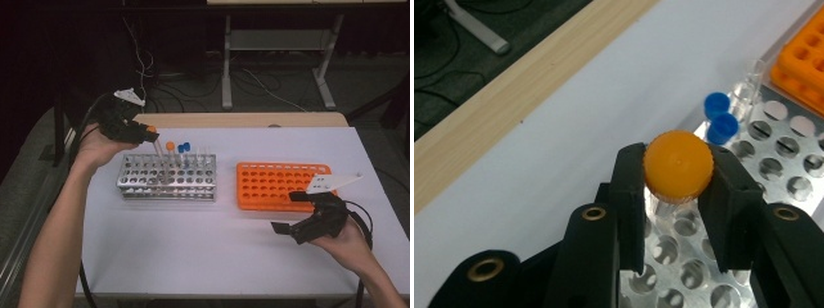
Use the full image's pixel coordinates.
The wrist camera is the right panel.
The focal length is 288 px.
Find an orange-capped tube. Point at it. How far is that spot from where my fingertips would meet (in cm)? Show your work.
Where the fingertips would meet: pixel (672, 165), depth ≈ 11.2 cm
Orange-capped tube: pixel (680, 169), depth ≈ 8.7 cm
Forward = object depth - fingertip depth = 8.7 - 11.2 = -2.5 cm
Right of the fingertips ≈ 0.0 cm
Down from the fingertips ≈ 0.0 cm
Distance = sqrt(forward^2 + right^2 + down^2) = sqrt((-2.5)^2 + 0.0^2 + 0.0^2) = 2.5 cm
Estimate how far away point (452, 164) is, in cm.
33.2
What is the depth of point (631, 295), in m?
0.180
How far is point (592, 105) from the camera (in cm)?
32.9
